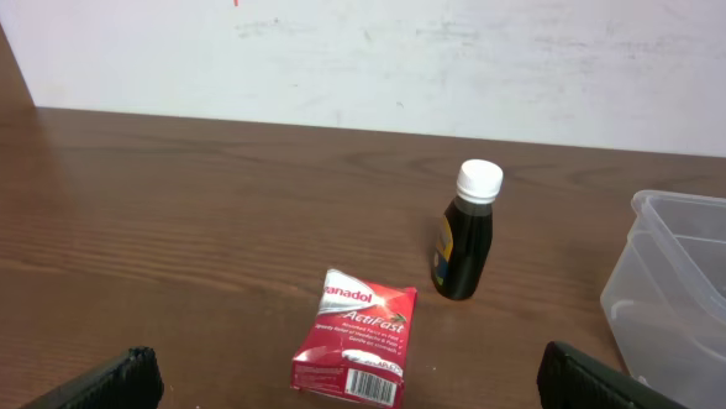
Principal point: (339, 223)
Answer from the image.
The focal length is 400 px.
(1) Where does the bottle lie, in centimeters, relative to the point between the gripper's closed fingertips? Use camera axes x right, y down, z forward.
Solution: (9.1, -2.4, 19.5)
(2) Locate the red Panadol packet relative to the gripper fingertips. Express the answer as x, y, z in centimeters on the camera axes x right, y down, z forward.
Solution: (0.7, 4.8, 14.6)
